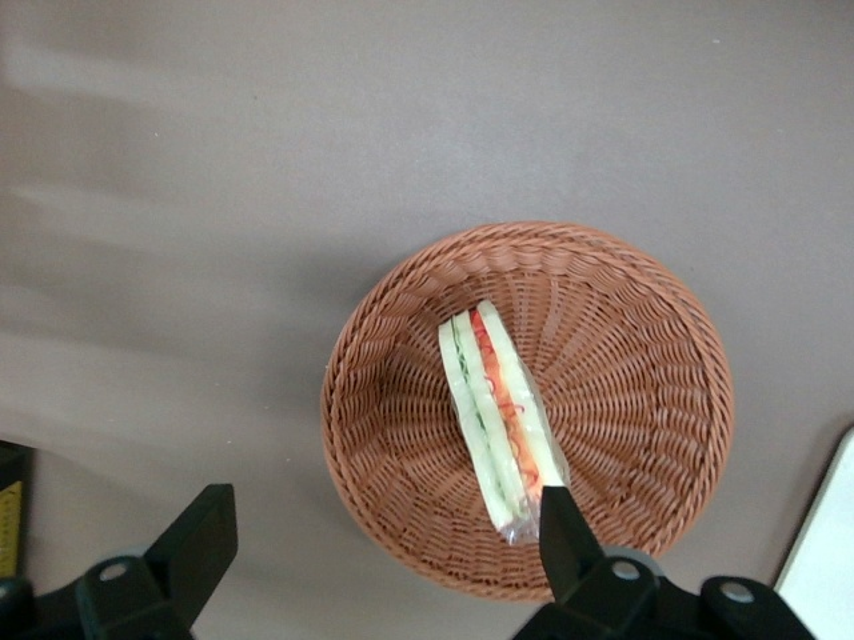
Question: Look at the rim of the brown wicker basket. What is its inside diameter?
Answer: About 27.2 cm

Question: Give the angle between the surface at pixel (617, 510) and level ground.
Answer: About 57 degrees

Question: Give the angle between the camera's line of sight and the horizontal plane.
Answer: About 78 degrees

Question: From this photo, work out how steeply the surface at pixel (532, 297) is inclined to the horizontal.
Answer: About 10 degrees

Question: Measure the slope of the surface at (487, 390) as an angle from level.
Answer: About 44 degrees

